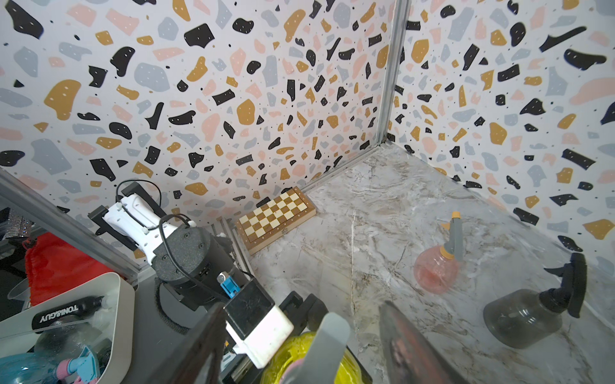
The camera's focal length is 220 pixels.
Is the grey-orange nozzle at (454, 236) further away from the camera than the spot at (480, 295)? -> no
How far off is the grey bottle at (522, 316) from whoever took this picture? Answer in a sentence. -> From the lens, the grey bottle at (522, 316) is about 15.5 inches away.
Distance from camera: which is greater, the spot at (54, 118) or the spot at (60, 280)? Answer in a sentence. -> In terms of distance to the camera, between the spot at (54, 118) and the spot at (60, 280) the larger belongs to the spot at (60, 280).
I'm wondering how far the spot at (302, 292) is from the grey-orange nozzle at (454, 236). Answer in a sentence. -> The distance separating the grey-orange nozzle at (454, 236) and the spot at (302, 292) is roughly 14.4 inches.
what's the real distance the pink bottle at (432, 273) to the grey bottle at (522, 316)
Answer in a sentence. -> The pink bottle at (432, 273) and the grey bottle at (522, 316) are 5.8 inches apart.
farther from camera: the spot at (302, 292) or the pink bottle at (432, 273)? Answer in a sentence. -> Out of the spot at (302, 292) and the pink bottle at (432, 273), the one further from the camera is the spot at (302, 292).
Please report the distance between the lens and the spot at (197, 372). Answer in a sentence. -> The depth of the spot at (197, 372) is 2.8 inches.
